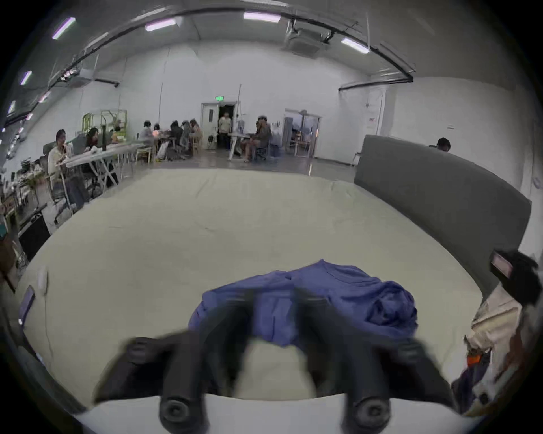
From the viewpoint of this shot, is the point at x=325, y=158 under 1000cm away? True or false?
True.
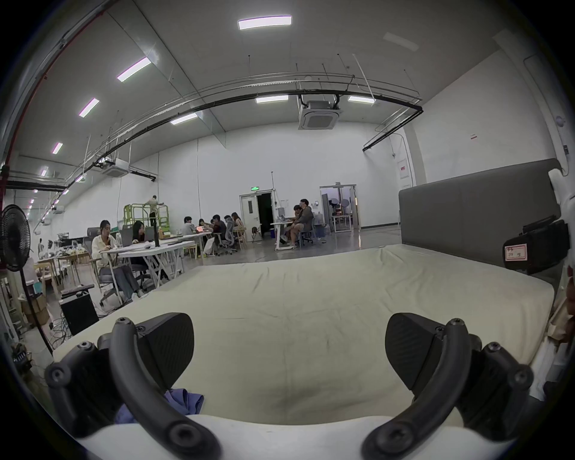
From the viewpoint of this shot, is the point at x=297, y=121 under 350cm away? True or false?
False.
